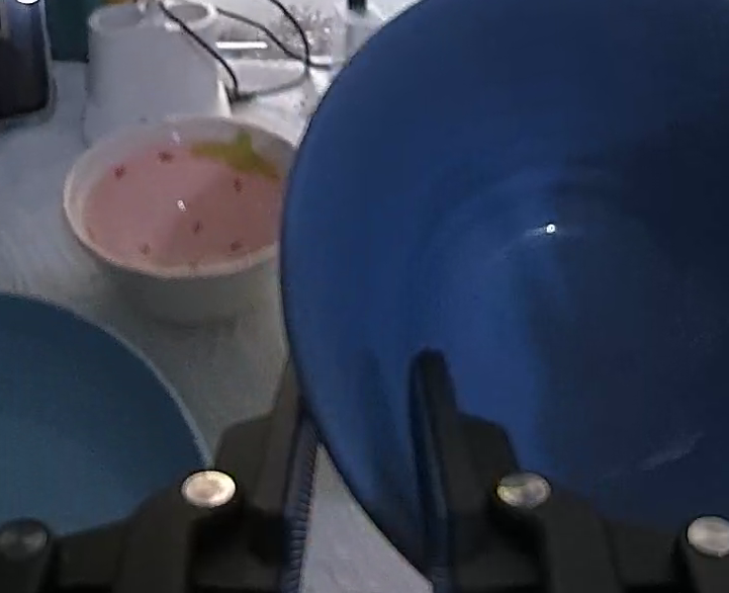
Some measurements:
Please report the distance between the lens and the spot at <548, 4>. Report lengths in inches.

That's 5.9 inches.

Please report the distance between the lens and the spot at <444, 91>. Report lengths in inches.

That's 6.0 inches.

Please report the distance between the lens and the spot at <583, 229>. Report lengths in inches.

That's 7.3 inches.

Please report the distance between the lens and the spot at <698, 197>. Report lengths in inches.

That's 6.6 inches.

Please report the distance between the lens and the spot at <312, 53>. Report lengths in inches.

That's 18.2 inches.

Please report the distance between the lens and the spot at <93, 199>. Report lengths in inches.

That's 10.9 inches.

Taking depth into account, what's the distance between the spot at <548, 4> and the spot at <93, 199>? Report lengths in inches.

Looks like 8.9 inches.

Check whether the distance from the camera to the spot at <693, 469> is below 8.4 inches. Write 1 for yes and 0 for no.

1

